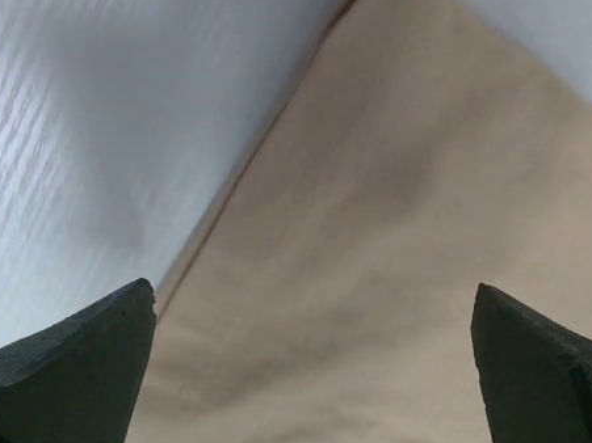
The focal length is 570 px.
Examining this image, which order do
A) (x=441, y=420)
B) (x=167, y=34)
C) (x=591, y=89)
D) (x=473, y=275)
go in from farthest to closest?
(x=441, y=420) > (x=473, y=275) > (x=591, y=89) > (x=167, y=34)

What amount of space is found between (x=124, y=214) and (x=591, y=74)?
14.1 centimetres

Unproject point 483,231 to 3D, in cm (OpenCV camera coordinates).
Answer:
(6.1, 0.3, 18.2)

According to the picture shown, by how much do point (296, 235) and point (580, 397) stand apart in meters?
0.097

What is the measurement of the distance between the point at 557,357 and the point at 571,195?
0.103 metres

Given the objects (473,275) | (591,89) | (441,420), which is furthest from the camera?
(441,420)

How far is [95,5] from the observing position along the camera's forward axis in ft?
0.437

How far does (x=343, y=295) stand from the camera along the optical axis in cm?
18.3

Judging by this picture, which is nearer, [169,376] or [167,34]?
[167,34]

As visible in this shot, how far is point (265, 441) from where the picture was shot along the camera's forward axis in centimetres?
20.6

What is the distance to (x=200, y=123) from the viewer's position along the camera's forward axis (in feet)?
0.492

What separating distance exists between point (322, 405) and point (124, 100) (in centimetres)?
12.5

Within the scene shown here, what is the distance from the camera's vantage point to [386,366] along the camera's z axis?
200mm

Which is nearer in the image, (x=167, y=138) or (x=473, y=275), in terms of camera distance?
(x=167, y=138)

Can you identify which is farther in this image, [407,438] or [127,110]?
[407,438]

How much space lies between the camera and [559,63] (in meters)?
0.161

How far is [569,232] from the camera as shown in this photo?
0.620 feet

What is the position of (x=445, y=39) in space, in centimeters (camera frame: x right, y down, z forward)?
(4.0, -4.9, 15.2)

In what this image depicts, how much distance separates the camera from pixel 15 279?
16.0 centimetres

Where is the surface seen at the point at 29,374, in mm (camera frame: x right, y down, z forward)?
(-41, 23, 87)

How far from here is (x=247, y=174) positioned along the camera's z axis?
6.24 inches

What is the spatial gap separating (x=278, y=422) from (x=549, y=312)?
107 millimetres

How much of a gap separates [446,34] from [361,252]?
0.068 meters
